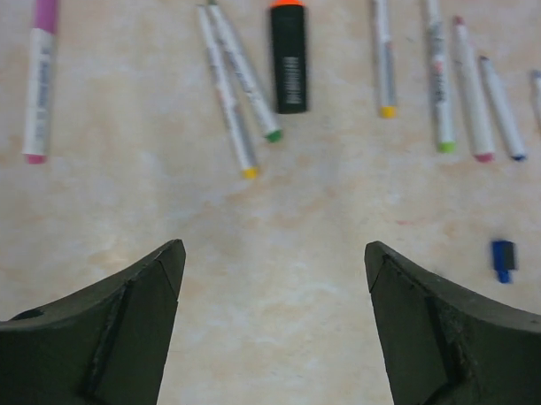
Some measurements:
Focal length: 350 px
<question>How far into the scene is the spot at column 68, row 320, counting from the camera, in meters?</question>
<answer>0.071</answer>
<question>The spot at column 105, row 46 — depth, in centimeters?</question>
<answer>25.1</answer>
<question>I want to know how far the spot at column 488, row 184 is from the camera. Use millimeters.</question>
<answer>273</answer>
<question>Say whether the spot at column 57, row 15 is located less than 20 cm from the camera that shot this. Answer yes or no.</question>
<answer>No</answer>
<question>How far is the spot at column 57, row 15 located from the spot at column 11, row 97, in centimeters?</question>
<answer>6.8</answer>
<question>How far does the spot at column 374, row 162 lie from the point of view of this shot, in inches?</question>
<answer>10.5</answer>
